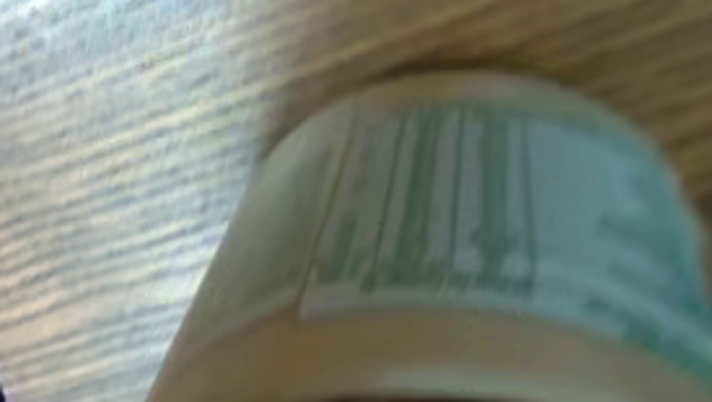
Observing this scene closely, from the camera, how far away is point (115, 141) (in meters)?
0.128

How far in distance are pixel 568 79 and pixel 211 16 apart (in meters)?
0.050

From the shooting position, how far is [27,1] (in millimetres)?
117

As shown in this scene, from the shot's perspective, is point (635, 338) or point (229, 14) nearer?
point (635, 338)

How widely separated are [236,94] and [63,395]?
0.075 metres

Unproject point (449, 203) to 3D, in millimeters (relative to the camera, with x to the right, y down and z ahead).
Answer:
(10, 0, 88)

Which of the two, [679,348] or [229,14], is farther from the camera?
[229,14]

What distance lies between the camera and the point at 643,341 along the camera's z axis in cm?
7.7

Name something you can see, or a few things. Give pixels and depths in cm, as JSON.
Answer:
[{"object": "bottle", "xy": [459, 263], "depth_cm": 8.1}]

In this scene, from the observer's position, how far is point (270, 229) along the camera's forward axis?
10.0 cm

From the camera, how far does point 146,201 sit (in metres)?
0.134

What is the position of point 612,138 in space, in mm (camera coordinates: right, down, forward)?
(33, -8, 108)

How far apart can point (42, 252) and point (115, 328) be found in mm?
18

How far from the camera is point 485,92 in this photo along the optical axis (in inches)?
4.26

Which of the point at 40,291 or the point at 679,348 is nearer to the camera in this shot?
the point at 679,348

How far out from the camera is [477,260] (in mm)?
81

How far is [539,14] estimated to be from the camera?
0.107 m
